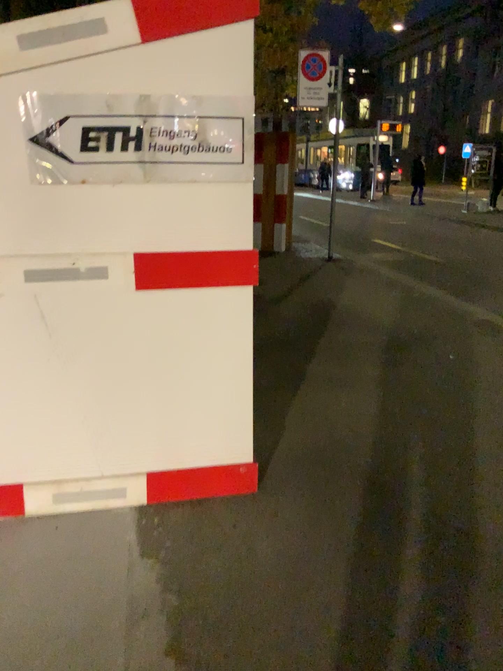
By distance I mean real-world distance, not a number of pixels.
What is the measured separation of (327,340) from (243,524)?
8.32ft

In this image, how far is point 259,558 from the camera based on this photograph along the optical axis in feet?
6.86

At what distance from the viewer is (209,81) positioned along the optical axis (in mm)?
2033

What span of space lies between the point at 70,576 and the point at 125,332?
91 cm

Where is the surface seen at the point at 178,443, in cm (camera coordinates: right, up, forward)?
(-32, -50, 242)

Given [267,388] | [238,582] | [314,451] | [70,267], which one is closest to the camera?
[238,582]

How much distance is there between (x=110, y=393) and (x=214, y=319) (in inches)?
20.6

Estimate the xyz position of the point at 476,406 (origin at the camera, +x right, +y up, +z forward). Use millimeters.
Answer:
(1432, -494, 3506)

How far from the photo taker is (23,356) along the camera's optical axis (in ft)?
7.03

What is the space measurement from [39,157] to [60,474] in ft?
4.23

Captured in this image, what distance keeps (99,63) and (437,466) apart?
7.67ft

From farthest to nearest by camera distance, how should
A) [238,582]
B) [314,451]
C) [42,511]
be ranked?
[314,451]
[42,511]
[238,582]

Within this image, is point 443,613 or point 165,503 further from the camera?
point 165,503

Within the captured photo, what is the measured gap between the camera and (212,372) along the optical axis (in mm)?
2340

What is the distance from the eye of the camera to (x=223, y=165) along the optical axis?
83.3 inches

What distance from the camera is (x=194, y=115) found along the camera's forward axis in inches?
80.0

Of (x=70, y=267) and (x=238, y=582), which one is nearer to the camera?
(x=238, y=582)

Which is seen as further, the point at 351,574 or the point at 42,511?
the point at 42,511

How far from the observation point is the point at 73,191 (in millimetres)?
2021

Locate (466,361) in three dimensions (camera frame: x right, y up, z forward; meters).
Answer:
(1.67, -0.26, 4.28)

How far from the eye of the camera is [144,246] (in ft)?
7.04

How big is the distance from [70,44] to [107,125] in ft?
0.93

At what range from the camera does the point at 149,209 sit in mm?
2109
